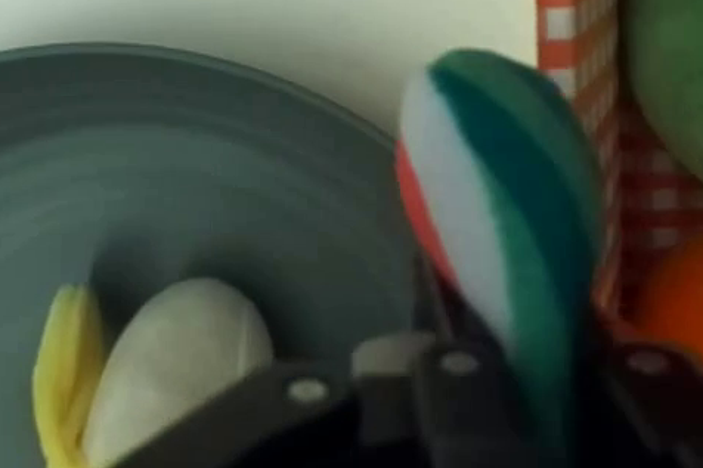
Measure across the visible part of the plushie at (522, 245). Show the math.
Physical size ≈ 2.4 cm
Edge pixels: (455, 288), (599, 198)
Size in the image = sqrt((599 - 455)^2 + (288 - 198)^2) = 170 px
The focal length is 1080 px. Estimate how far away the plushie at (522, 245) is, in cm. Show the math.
Distance = focal length * physical size / size in the image = 1080 * 2.4 / 170 = 15.2 cm
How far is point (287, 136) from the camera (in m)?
0.299
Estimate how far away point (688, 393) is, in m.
0.121
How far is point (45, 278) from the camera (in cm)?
32.3
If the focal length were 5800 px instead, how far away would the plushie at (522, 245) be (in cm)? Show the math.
Distance = focal length * physical size / size in the image = 5800 * 2.4 / 170 = 81.9 cm
